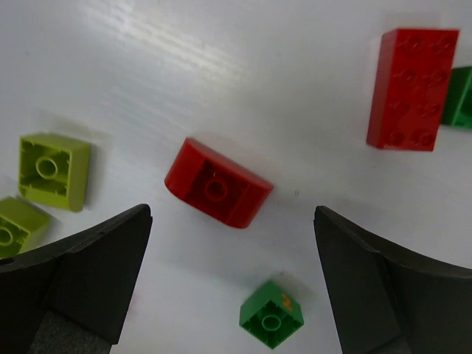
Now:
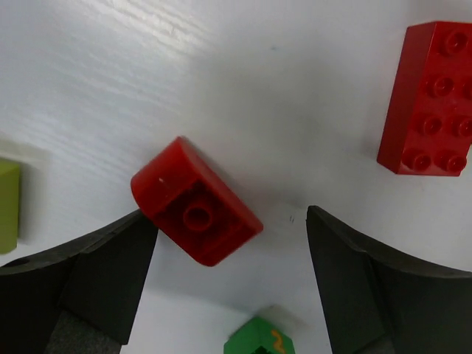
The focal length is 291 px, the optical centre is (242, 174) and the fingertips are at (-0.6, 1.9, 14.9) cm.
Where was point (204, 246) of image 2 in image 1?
[229, 212]
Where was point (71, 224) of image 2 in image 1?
[122, 195]
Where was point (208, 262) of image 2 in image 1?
[234, 224]
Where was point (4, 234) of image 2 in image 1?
[76, 196]
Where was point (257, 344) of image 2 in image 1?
[268, 299]
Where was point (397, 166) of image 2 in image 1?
[380, 143]
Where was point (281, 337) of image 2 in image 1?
[290, 299]
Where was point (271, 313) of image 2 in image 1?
[282, 279]
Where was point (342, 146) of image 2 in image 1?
[336, 129]
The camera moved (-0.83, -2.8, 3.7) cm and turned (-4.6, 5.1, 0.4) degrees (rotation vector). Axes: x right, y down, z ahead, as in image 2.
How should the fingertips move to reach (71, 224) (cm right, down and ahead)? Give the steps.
Same point in image 1: (122, 195)
Lens distortion: small
With the camera's turn undone = (122, 195) rotated by (4.6, -5.1, -0.4) degrees = (91, 173)
Parallax in y = 173 − 224 = -51 px
Pixels from centre = 173 − 174 = -1 px
Depth = (focal length × move down − pixels from centre × move ahead) ÷ parallax = (291 × (-2.8) − (-1) × 3.7) ÷ (-51) = (-814.8 − (-3.7)) ÷ (-51) = -811.1 ÷ (-51) = 15.9 cm
Right of the camera ≈ -9.5 cm
Down from the camera ≈ 2.8 cm
From the fingertips = (right, down, depth) − fingertips = (-9.5, 2.8, 15.9) − (-0.6, 1.9, 14.9) = (-8.9, 0.9, 1.0) cm
Between the fingers? no
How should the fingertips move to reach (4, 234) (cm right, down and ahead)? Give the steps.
Same point in image 1: (76, 196)
Lens distortion: small
With the camera's turn undone = (76, 196) rotated by (4.6, -5.1, -0.4) degrees = (40, 174)
Parallax in y = 174 − 234 = -60 px
Pixels from centre = 174 − 174 = 0 px
Depth = (focal length × move down − pixels from centre × move ahead) ÷ parallax = (291 × (-2.8) − 0 × 3.7) ÷ (-60) = (-814.8 − 0) ÷ (-60) = -814.8 ÷ (-60) = 13.6 cm
Right of the camera ≈ -11.3 cm
Down from the camera ≈ 2.8 cm
From the fingertips = (right, down, depth) − fingertips = (-11.3, 2.8, 13.6) − (-0.6, 1.9, 14.9) = (-10.7, 0.9, -1.3) cm
Between the fingers? no
